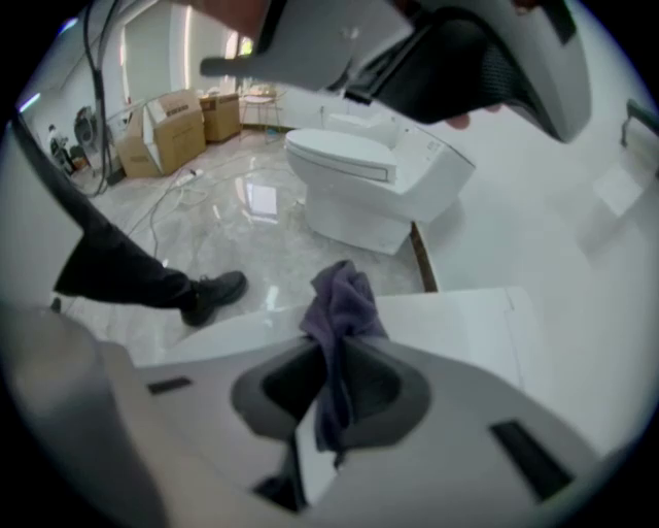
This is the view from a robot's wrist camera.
If I'm looking through this camera, how far away is the point at column 453, row 263 in inches? Number only. -> 24.7
Measured from the camera, is the purple cloth located at column 340, row 305 farther than the point at column 268, row 276? Reply YES or NO. -> NO
